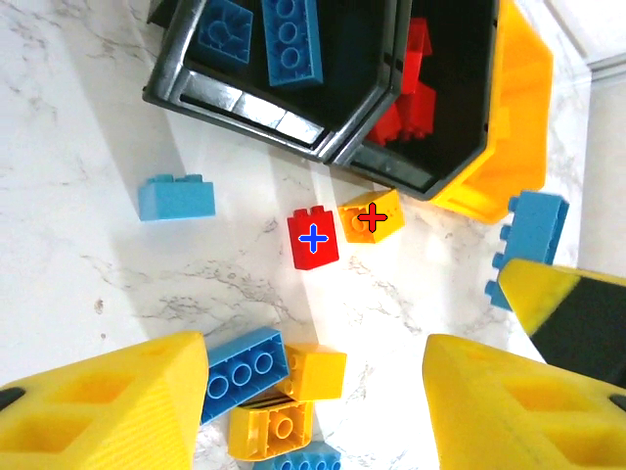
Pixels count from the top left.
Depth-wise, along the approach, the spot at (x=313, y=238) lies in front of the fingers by 168 millimeters.
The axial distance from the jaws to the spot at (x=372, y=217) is 190 millimeters.
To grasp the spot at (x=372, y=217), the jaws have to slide right.
